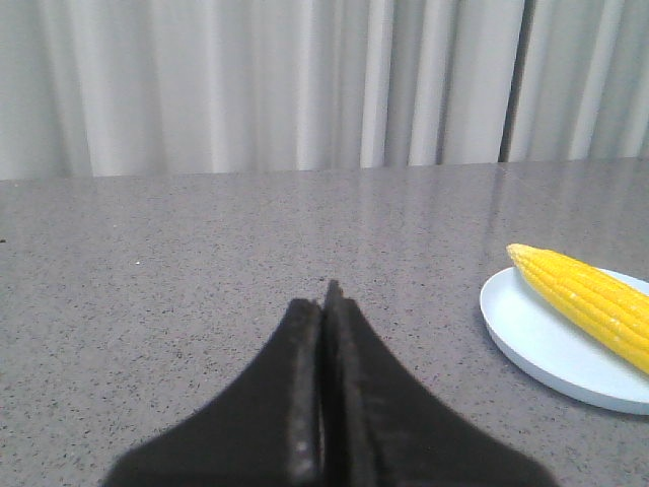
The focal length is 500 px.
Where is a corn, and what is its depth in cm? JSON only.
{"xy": [588, 299], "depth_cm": 39.4}
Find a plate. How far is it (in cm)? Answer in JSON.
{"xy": [527, 335], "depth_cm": 40.7}
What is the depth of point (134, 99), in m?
0.721
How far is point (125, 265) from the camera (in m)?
0.508
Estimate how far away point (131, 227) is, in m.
0.591
